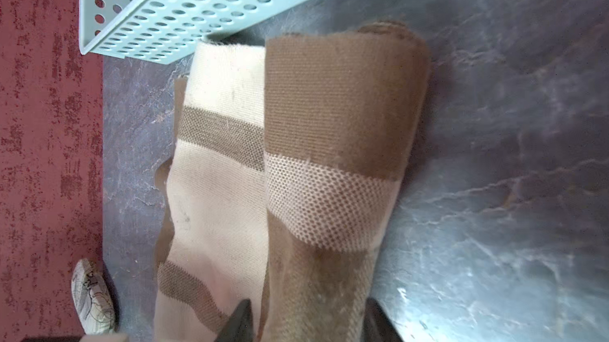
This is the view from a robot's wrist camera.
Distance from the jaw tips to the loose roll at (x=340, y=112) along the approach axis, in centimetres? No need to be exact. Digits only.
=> 4
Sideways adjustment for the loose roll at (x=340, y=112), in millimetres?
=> right by 14
